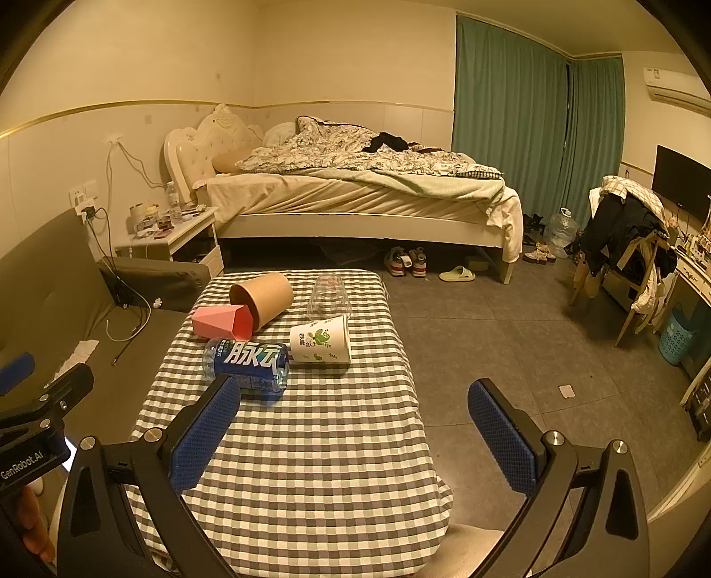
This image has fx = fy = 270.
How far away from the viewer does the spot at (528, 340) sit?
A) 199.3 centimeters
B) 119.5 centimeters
B)

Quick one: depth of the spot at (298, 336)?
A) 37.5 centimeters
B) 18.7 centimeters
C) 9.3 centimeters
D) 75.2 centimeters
A)

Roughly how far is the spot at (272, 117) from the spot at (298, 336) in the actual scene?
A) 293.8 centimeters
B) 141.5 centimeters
A)

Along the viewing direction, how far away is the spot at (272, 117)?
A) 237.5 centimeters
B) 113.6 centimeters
A)

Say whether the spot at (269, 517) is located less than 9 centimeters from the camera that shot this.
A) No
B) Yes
A)

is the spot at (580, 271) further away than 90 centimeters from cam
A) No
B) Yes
B)

